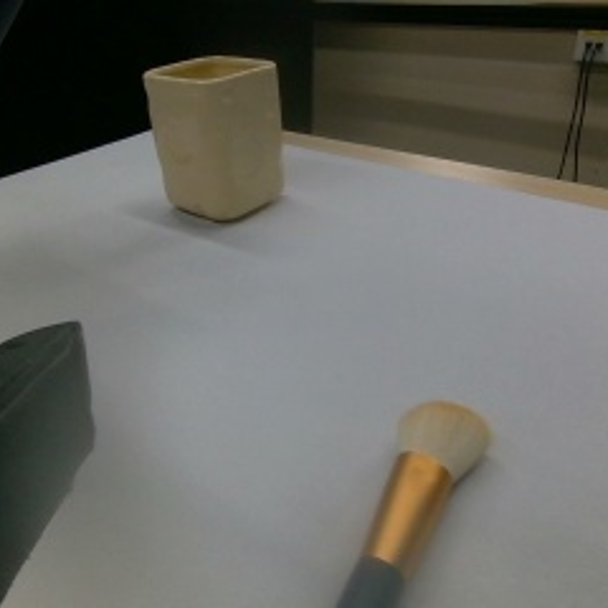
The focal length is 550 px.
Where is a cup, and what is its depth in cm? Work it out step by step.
Position in the image: (216, 135)
Edge pixels: (157, 149), (282, 128)
Size in pixels = sqrt((282 - 157)**2 + (149 - 128)**2) = 127 px
Actual size ~ 9.8 cm
Depth = focal length * actual size / size in pixels = 550 * 9.8 / 127 = 42.4 cm
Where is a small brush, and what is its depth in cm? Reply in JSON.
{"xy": [419, 500], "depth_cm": 19.5}
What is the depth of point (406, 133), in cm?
166.5
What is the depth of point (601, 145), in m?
1.38
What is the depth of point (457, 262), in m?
0.37
